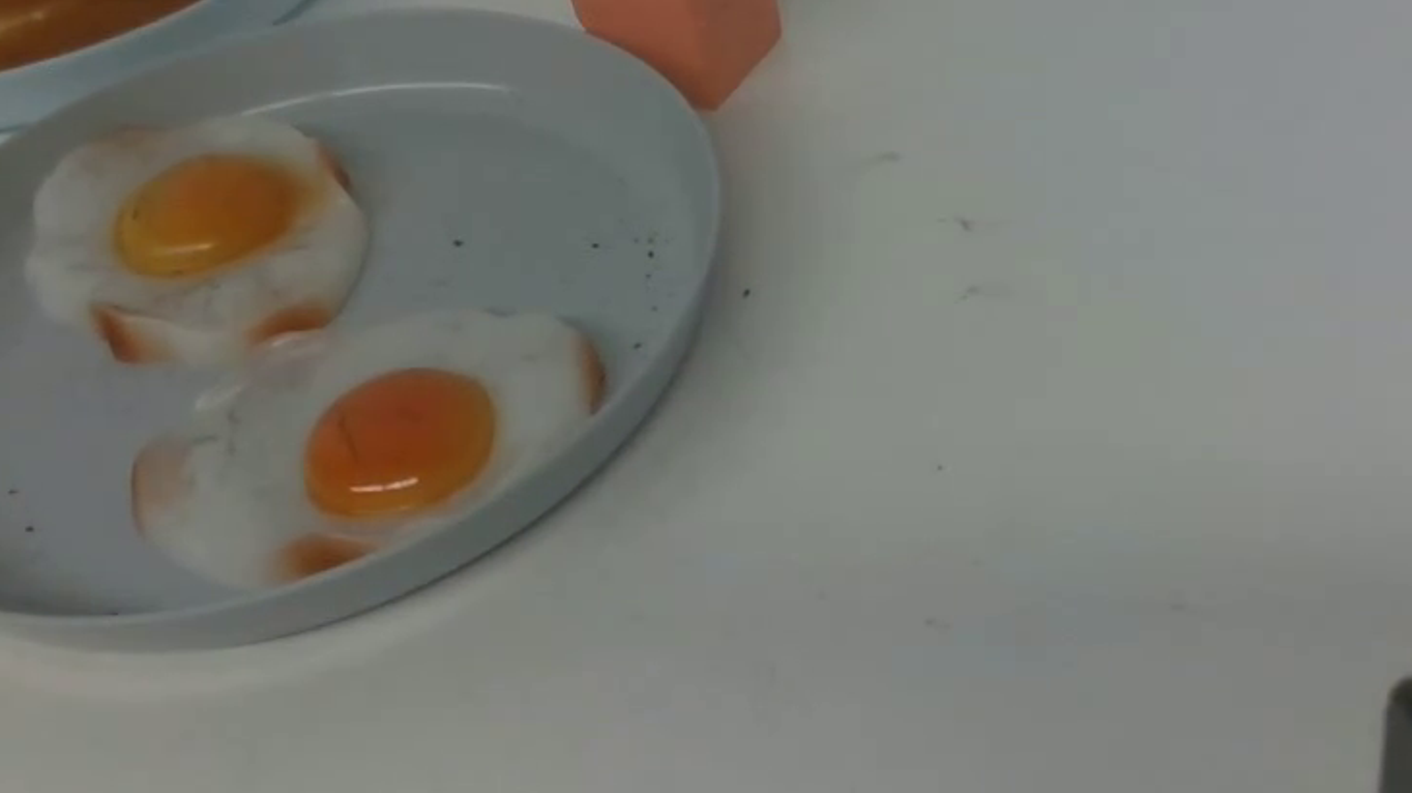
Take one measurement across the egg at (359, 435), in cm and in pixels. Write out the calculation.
True size ≈ 9.2 cm
Edges: (134, 516), (595, 351)
Size in the image = √((595 - 134)² + (516 - 351)²) = 490 px
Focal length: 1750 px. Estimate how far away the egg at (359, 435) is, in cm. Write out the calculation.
Depth = focal length · true size / size in the image = 1750 · 9.2 / 490 = 32.9 cm
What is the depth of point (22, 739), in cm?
30.9
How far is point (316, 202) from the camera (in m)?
0.401
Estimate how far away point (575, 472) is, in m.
0.329
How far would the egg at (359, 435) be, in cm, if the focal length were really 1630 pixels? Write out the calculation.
Depth = focal length · true size / size in the image = 1630 · 9.2 / 490 = 30.6 cm
